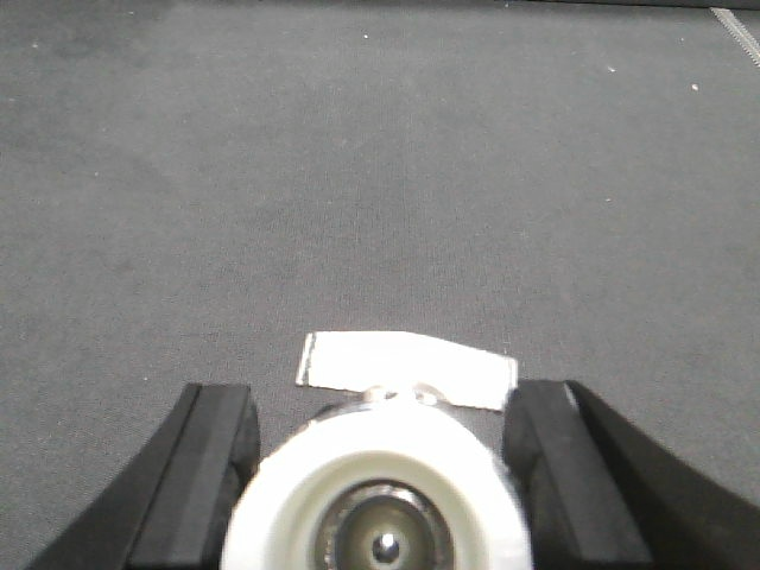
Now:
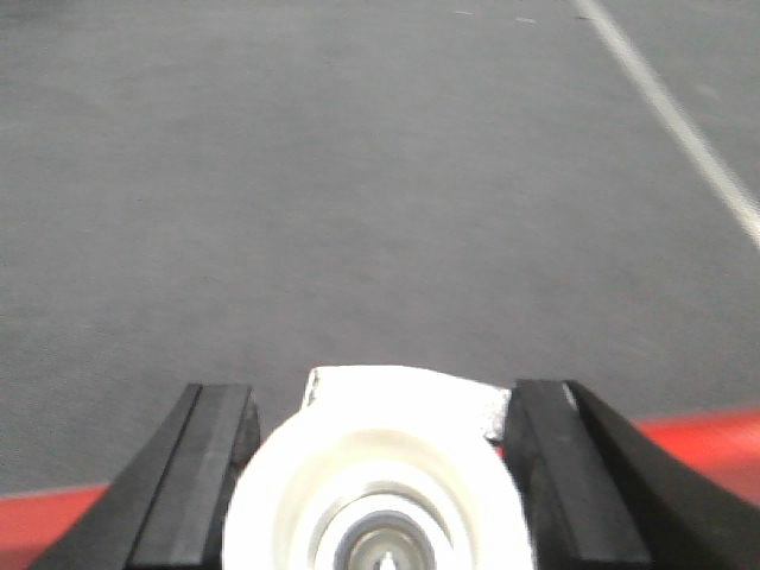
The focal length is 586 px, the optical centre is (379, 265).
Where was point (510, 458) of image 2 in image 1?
on the gripper
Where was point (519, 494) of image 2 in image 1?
moved
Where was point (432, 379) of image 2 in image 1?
moved
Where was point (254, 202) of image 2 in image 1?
[332, 302]
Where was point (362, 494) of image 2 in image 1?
moved
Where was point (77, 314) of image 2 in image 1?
[104, 463]
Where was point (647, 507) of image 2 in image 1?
on the gripper
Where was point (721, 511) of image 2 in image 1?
on the gripper
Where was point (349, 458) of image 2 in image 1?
moved
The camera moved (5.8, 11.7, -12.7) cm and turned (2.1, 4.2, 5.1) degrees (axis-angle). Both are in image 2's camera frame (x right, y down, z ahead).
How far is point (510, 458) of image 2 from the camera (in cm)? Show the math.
Match in image 1: it moves with the camera, so can't triangulate
Depth ~ 10.5 cm
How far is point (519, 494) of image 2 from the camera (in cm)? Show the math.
Match in image 1: it moved, so can't triangulate
Depth ~ 9.7 cm
